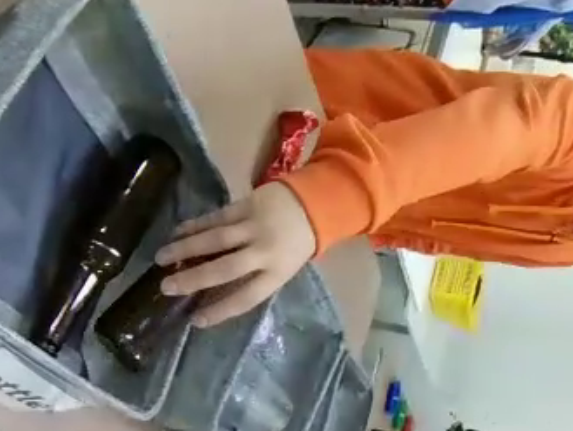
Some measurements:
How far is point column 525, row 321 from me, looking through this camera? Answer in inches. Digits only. 151
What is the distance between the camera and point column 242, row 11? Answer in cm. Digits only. 71
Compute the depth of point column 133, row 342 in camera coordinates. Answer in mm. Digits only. 500
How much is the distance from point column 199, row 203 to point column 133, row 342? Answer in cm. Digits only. 15
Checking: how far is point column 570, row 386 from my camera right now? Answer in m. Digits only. 3.52
